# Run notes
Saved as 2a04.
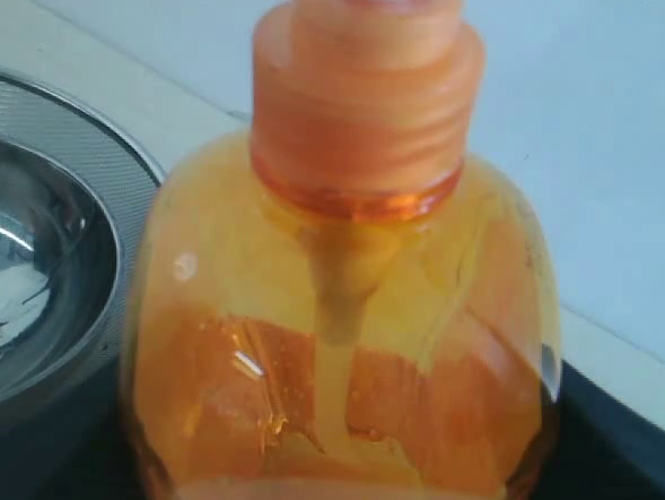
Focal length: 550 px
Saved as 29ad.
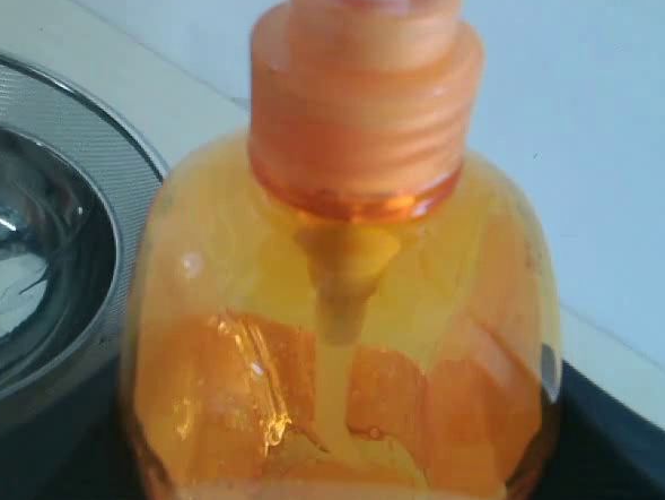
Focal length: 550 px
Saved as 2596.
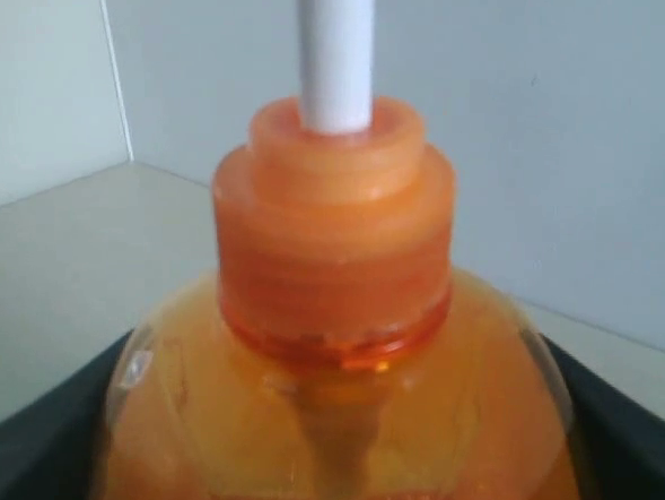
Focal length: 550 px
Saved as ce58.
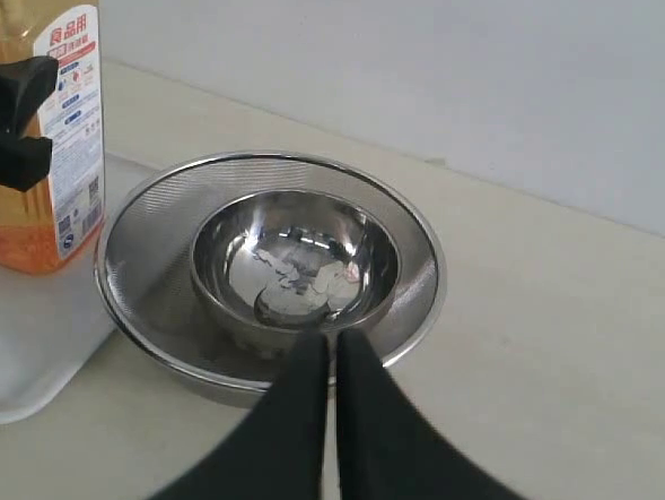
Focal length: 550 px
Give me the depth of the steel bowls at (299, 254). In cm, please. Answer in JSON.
{"estimate_cm": 42.6}
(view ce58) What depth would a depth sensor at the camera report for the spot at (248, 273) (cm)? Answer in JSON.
{"estimate_cm": 41.0}
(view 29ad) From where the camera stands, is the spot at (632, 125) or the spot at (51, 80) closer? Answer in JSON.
{"estimate": "spot at (51, 80)"}
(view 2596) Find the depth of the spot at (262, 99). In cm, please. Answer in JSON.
{"estimate_cm": 52.5}
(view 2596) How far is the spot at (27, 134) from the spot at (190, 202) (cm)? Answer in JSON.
{"estimate_cm": 20.8}
